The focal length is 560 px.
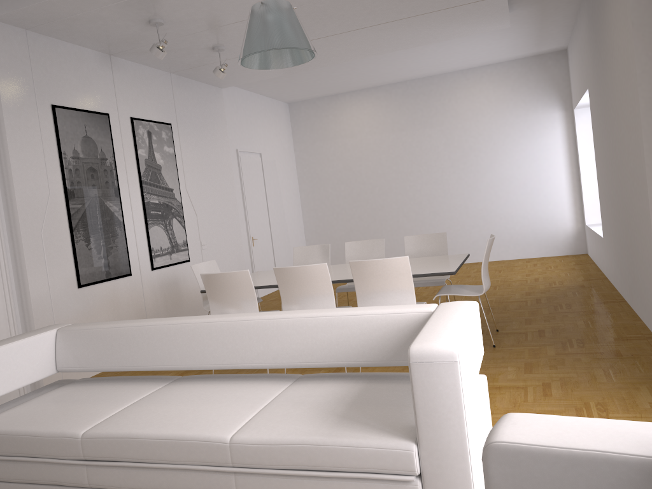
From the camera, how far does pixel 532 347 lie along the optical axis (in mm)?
4676

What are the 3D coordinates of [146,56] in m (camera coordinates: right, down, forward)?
(-2.06, -2.02, 6.46)

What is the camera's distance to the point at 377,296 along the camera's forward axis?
443cm

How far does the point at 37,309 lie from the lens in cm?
502

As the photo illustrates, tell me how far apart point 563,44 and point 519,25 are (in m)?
1.95

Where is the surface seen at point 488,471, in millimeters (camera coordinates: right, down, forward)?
(351, 516, 1220)

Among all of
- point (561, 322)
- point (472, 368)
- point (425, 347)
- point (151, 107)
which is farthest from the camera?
point (151, 107)

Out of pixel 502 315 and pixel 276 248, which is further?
pixel 276 248

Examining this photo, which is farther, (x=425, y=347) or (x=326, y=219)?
(x=326, y=219)

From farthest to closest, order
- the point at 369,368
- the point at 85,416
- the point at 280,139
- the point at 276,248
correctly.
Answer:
1. the point at 280,139
2. the point at 276,248
3. the point at 369,368
4. the point at 85,416

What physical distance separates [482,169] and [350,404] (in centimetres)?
847

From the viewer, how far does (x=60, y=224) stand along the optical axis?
535 cm

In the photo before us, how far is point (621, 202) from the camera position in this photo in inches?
220

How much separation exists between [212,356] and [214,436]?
28.4 inches

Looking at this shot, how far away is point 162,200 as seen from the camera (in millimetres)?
6845

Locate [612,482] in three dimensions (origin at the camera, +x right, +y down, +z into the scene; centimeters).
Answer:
(56, 49, 110)

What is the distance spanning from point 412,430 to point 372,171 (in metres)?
9.02

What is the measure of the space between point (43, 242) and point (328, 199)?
263 inches

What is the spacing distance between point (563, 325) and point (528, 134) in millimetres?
5455

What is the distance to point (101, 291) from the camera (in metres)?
5.77

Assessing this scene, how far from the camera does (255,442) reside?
220 cm

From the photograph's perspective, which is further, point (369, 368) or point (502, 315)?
point (502, 315)

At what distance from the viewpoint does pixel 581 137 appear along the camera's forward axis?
9.41 meters
